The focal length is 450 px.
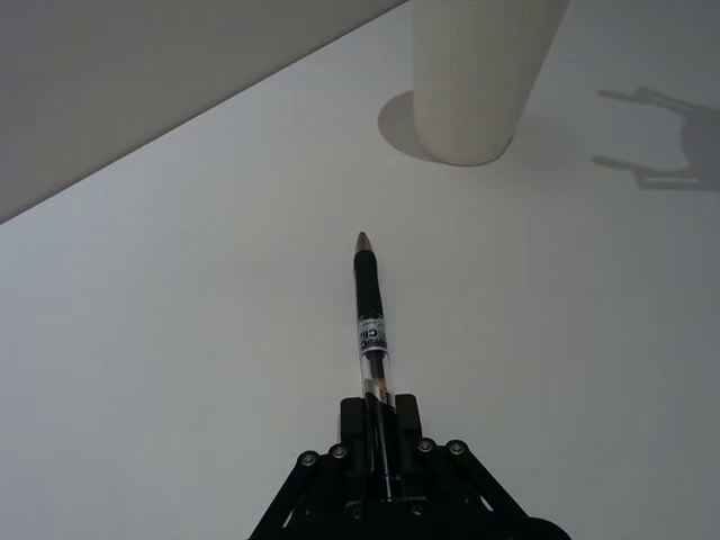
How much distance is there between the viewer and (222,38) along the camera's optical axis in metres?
0.307

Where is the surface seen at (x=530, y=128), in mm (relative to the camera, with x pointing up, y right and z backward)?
(96, 120, -315)

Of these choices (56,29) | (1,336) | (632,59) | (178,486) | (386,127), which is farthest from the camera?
(632,59)

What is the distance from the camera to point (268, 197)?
25.7 cm

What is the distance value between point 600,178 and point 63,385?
31.2 cm

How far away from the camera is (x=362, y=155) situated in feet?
0.953

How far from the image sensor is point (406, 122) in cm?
31.5

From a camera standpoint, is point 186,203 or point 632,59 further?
point 632,59

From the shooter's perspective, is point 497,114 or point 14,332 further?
point 497,114

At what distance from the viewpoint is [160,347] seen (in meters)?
0.191

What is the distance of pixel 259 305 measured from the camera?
208 millimetres

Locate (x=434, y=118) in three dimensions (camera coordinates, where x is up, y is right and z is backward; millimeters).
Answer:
(87, 44, -267)

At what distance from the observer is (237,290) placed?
0.212 meters

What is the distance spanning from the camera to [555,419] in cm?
18.1

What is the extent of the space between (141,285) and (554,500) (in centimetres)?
19.8

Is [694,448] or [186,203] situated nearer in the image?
[694,448]

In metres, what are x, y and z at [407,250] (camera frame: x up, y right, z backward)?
(0.007, 0.024, -0.235)

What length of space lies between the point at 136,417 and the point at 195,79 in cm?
23.2

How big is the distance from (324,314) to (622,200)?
0.198 meters

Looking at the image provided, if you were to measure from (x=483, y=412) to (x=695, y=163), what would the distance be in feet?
0.814

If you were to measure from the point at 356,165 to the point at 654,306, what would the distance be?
18.3cm

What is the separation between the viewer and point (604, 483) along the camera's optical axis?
166 millimetres

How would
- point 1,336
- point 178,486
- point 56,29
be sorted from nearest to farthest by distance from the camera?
point 178,486, point 1,336, point 56,29
